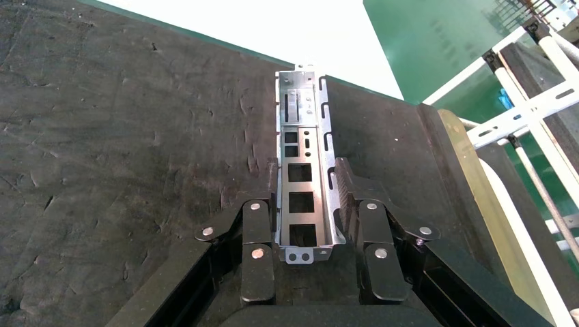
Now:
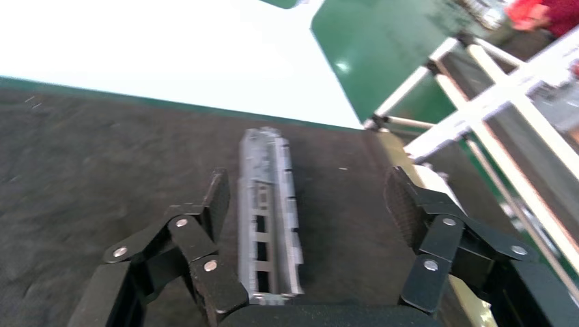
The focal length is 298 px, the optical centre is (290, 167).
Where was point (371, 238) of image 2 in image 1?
[422, 217]
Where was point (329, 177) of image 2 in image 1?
[380, 145]
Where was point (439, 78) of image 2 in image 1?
[497, 71]
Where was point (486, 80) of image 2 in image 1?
[553, 77]
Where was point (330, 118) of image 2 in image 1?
hidden
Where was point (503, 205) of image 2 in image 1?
[548, 220]
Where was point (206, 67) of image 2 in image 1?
[253, 27]
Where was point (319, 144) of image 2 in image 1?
[372, 109]
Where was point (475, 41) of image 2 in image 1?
[549, 33]
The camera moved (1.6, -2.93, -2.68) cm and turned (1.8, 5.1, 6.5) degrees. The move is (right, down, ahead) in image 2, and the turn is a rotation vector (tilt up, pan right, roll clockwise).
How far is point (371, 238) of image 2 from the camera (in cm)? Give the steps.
Same point in image 1: (422, 217)
Lens distortion: small
With the camera's turn undone = (422, 217) rotated by (-1.8, -5.1, -6.5) degrees = (397, 211)
Disparity in y = 211 - 238 = -27 px
Pixels from centre = 211 - 167 = 44 px
Depth = (focal length · move down - pixels from centre · move ahead) / disparity = (298 · (-2.93) - 44 · (-2.68)) / (-27) = (-873.14 - (-117.92)) / (-27) = -755.22 / (-27) = 28.0 cm
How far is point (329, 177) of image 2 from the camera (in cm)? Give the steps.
Same point in image 1: (380, 145)
Lens distortion: small
With the camera's turn undone = (380, 145) rotated by (-1.8, -5.1, -6.5) degrees = (349, 146)
Disparity in y = 146 - 177 = -31 px
Pixels from centre = 146 - 167 = -21 px
Depth = (focal length · move down - pixels from centre · move ahead) / disparity = (298 · (-2.93) - (-21) · (-2.68)) / (-31) = (-873.14 - 56.28) / (-31) = -929.42 / (-31) = 30.0 cm
